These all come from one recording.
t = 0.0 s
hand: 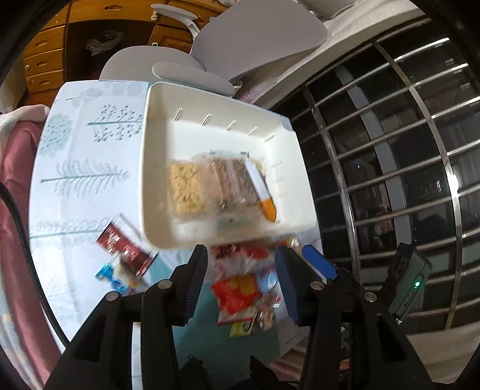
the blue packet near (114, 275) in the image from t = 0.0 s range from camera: 7.5 inches
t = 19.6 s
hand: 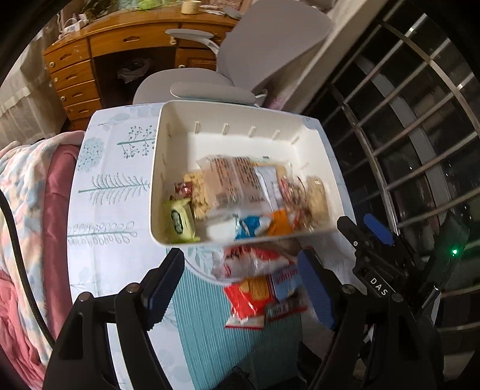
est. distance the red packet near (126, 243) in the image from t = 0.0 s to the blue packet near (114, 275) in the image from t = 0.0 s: 2.0 inches
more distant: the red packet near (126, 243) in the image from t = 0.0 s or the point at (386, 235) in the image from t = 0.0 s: the point at (386, 235) in the image from t = 0.0 s
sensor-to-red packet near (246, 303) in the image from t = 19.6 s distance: 9.4 inches
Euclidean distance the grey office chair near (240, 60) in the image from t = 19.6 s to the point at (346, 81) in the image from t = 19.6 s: 16.3 inches
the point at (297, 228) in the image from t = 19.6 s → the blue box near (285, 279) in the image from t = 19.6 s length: 3.6 inches
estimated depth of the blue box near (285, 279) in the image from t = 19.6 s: 10.3 inches
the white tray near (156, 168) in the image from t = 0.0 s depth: 11.0 inches
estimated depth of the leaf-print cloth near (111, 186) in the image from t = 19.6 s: 11.2 inches
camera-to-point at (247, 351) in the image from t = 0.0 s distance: 11.4 inches
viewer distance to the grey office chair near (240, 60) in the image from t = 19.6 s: 21.8 inches
